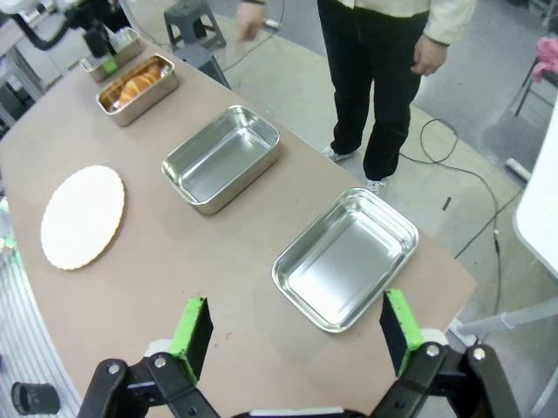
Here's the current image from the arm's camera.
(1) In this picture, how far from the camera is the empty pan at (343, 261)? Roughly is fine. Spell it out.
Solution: Forty-five centimetres
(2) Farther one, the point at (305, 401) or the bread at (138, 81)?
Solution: The bread at (138, 81)
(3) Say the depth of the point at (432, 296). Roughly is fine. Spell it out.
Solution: Forty-one centimetres
